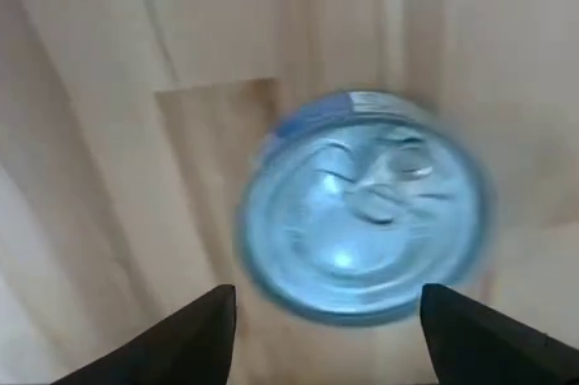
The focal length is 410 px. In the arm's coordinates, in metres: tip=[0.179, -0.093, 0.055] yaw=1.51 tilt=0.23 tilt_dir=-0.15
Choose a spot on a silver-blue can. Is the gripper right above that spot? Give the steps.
Silver-blue can: at (360, 203)
Going straight down, the gripper lands at: (326, 204)
Error right in the image ≈ 0.012 m
Error up in the image ≈ 0.001 m
Image right, in the arm's axes = (cos(yaw), sin(yaw)) = (cos(1.51), sin(1.51)) = (0.061, 0.998)
Image up, in the arm's axes = (-sin(yaw), cos(yaw)) = (-0.998, 0.061)
Move = error right · image right + error up · image up = 0.012 · (0.061, 0.998) + 0.001 · (-0.998, 0.061) = (0.000, 0.012) m
Goal = tip + move = (0.179, -0.093) + (0.000, 0.012) = (0.179, -0.081) m
Distance to move = √(0.000² + 0.012²) = 0.012 m
Lined up (within 0.02 m)? 0.012 < 0.02, so yes
